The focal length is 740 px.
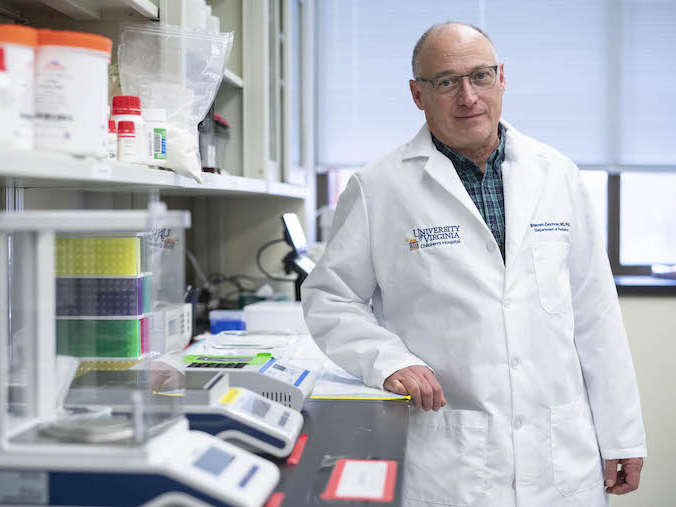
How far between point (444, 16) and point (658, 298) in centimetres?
161

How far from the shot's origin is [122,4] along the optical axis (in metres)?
1.57

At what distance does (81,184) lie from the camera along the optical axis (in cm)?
124

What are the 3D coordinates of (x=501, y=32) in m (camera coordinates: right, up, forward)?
(0.76, 1.03, 3.43)

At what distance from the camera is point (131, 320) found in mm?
1270

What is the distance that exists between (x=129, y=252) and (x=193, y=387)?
288mm

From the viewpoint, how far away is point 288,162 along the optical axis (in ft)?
9.54

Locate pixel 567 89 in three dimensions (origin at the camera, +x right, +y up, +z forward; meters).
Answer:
(1.06, 0.76, 3.41)

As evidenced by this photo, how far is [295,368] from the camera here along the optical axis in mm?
1672

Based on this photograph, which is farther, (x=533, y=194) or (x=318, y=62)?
(x=318, y=62)

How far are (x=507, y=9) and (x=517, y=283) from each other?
7.15ft

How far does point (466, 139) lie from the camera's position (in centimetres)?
175

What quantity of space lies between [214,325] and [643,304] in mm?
1922

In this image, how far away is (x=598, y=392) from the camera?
175 cm

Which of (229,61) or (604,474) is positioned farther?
(229,61)

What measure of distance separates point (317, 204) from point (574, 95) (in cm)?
132

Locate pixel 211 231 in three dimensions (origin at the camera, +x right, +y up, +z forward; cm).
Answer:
(-54, 9, 315)

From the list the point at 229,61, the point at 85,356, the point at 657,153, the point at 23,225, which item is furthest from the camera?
the point at 657,153

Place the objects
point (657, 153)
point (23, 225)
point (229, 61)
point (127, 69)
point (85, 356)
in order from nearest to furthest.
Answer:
point (23, 225)
point (85, 356)
point (127, 69)
point (229, 61)
point (657, 153)

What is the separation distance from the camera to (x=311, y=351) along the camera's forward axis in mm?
2175

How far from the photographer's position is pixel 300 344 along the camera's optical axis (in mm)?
2286

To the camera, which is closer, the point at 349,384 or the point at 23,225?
the point at 23,225

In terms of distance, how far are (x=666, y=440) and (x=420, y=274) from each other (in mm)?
2088
